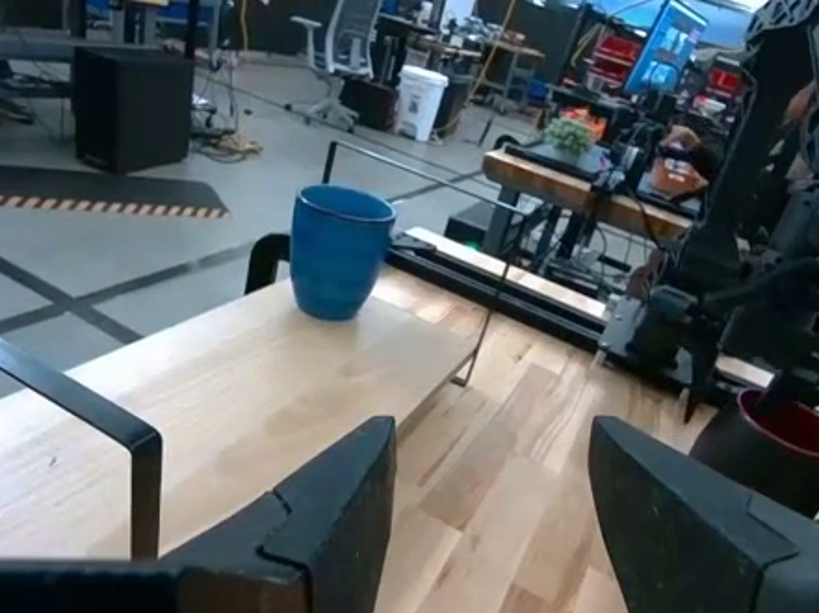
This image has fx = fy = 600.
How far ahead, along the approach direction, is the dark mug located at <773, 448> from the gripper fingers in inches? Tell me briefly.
About 11.4 in.
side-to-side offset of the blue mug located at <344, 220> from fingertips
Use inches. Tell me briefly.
That's 3.7 in left.
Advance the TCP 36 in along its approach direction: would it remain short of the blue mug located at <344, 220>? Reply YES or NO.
NO.
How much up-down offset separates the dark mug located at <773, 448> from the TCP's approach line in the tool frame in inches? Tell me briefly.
A correction of 6.7 in down.
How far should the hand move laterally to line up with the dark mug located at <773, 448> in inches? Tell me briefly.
Best guess: 9.0 in right.
